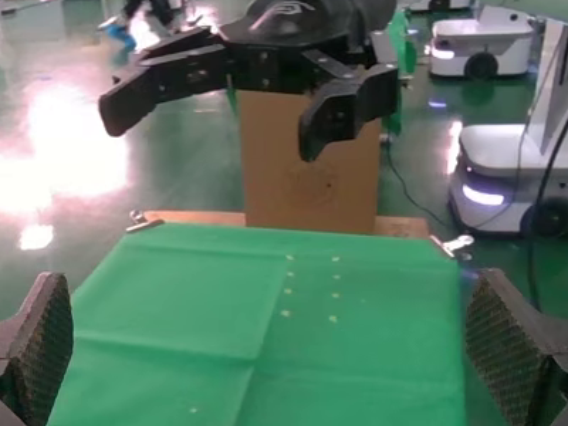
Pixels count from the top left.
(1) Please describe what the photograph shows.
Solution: A black robotic gripper hangs above a table covered with a clipped green cloth bearing several small pale pieces, with a cardboard box behind it and white wheeled machines on a shiny floor.
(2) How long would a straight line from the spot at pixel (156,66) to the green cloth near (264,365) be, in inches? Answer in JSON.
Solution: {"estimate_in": 23.0}
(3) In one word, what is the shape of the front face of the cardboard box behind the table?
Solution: Rectangular
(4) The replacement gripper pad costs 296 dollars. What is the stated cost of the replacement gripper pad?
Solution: 296 dollars
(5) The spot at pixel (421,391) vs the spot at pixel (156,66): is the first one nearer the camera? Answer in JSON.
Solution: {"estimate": false}
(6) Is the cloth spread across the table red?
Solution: No, it is green.
